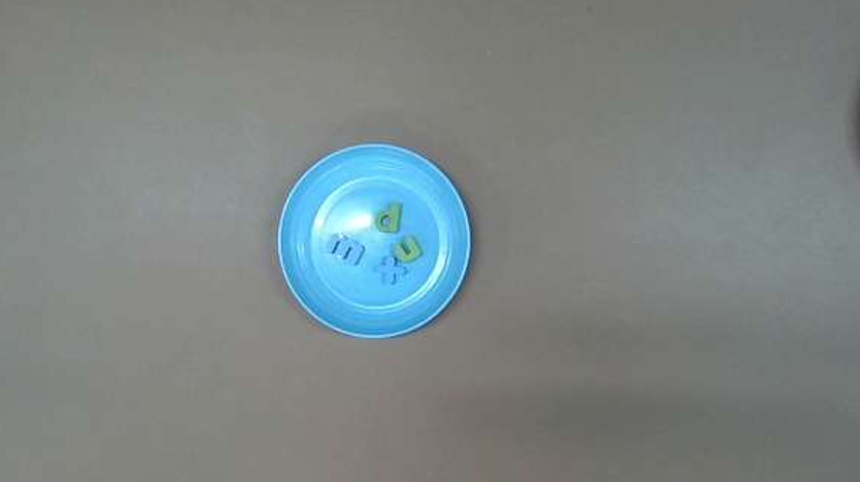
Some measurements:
**Question:** Planning a pinch grasp: is the blue plate at x=373, y=225 narrower than the 8.2 cm finger gap? Write 1 for yes and 0 for no.
**Answer:** 0

